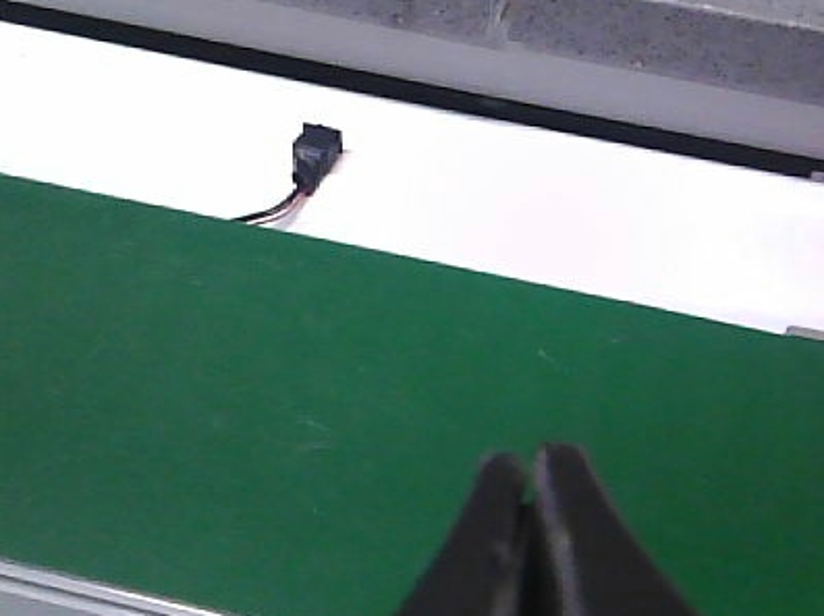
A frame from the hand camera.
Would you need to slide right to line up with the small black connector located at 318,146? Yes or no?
No

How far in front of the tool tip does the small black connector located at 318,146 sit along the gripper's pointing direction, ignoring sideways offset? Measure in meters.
Approximately 0.406 m

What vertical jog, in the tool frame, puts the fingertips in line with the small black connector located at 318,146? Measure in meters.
Down: 0.061 m

